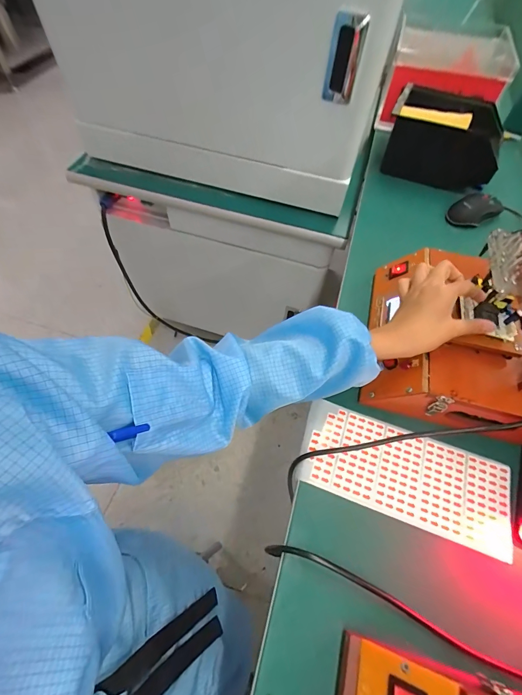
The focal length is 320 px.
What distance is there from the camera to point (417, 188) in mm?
700

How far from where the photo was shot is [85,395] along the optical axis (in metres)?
0.241

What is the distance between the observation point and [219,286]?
1008 millimetres

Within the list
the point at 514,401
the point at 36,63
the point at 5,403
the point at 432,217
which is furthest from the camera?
the point at 36,63

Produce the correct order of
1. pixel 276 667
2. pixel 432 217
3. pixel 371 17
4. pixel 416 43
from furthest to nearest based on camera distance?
pixel 416 43 > pixel 432 217 > pixel 371 17 > pixel 276 667

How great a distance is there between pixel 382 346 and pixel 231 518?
849mm

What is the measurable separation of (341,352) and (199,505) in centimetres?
87.7

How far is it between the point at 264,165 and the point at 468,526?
2.331 feet

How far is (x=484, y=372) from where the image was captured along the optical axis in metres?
0.393

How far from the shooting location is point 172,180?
2.536 feet

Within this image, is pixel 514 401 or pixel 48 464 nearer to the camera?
pixel 48 464

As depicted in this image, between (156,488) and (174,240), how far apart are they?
767 millimetres

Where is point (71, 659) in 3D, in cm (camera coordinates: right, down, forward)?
(-12.2, 20.1, 20.9)

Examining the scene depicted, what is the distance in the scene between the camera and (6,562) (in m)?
0.169

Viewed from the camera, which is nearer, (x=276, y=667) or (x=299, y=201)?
(x=276, y=667)

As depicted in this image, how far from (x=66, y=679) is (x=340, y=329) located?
1.147 feet

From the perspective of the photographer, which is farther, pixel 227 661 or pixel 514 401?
pixel 227 661

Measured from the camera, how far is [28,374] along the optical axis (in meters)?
0.200

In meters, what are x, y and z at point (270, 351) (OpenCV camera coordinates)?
(0.011, 0.004, 0.390)

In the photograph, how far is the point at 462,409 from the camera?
1.260 feet

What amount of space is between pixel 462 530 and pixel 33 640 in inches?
15.93

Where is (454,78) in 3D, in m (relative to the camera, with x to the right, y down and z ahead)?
(0.432, -0.599, 0.723)

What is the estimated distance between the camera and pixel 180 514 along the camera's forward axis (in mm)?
1004
